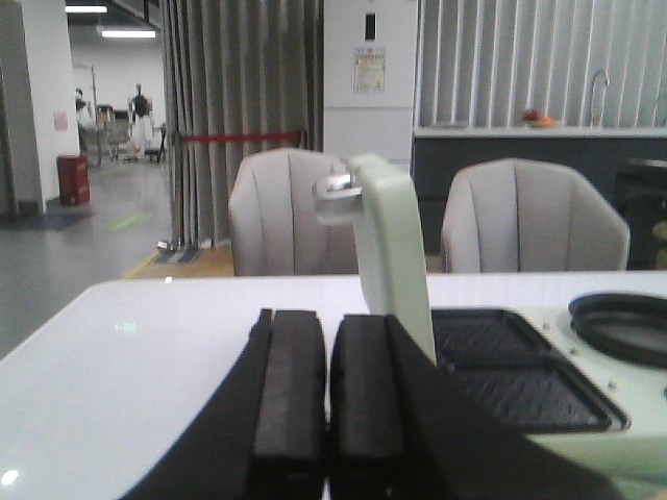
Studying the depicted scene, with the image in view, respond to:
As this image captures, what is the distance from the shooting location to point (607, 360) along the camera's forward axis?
1.574 feet

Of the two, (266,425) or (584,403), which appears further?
(584,403)

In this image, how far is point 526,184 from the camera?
1.414 metres

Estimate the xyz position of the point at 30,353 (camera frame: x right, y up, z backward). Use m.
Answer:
(-0.364, -0.152, -0.618)

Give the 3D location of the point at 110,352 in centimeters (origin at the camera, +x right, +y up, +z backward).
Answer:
(-27.0, -15.2, -62.3)

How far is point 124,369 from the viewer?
0.583 meters

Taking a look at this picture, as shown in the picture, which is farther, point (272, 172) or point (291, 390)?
point (272, 172)

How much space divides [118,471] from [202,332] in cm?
26.7

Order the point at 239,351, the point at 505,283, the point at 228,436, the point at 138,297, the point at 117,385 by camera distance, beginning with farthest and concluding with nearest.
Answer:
1. the point at 505,283
2. the point at 138,297
3. the point at 239,351
4. the point at 117,385
5. the point at 228,436

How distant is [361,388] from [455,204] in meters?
1.299

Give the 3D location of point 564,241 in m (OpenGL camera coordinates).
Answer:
(0.611, -0.038, -1.368)

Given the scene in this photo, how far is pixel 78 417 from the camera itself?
0.491 metres

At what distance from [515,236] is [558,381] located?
100.9 centimetres

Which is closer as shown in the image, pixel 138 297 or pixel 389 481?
pixel 389 481

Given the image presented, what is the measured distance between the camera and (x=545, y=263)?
1383mm

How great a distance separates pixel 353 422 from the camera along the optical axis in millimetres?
84

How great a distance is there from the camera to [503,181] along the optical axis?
4.650 ft

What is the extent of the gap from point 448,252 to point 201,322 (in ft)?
2.479

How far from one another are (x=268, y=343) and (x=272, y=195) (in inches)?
64.19

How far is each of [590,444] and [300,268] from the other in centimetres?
143.7

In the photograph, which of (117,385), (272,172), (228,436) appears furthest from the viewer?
(272,172)

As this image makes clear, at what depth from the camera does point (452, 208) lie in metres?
1.343

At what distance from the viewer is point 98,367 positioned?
588mm
